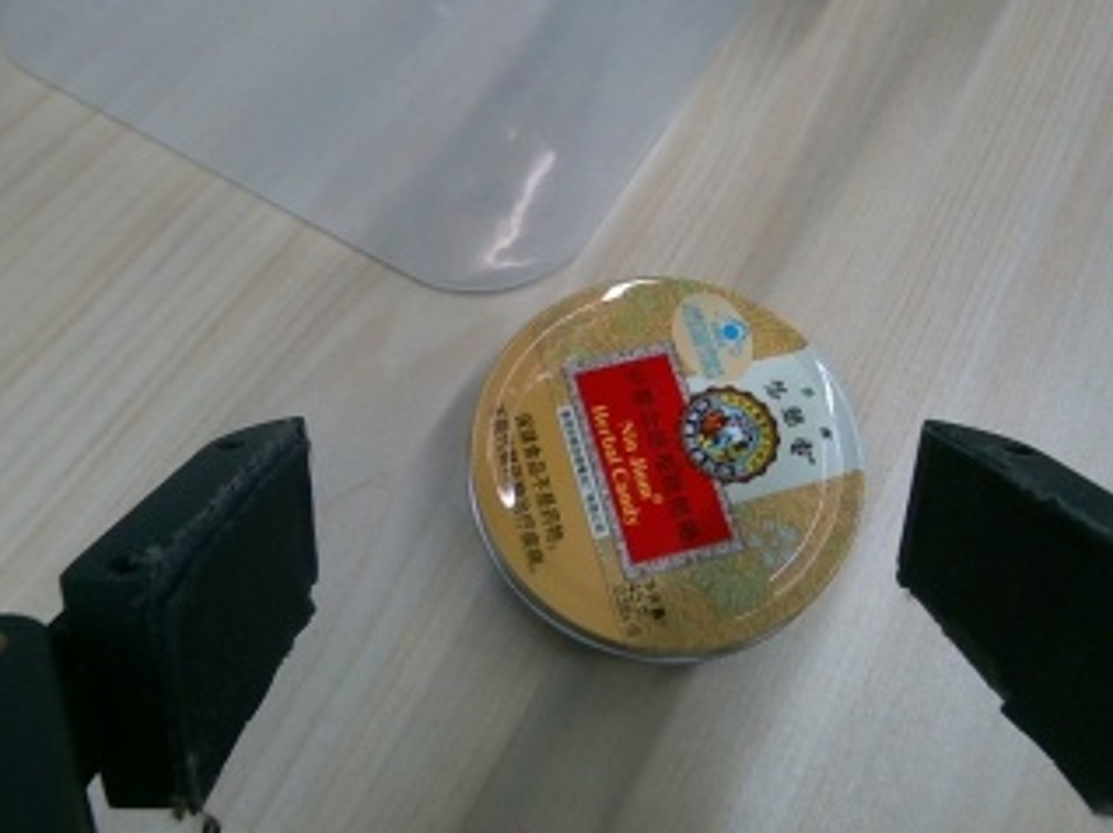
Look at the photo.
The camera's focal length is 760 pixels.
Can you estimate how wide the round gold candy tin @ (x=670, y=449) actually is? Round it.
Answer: 7 cm
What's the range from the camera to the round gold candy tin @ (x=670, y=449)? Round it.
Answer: 13 cm
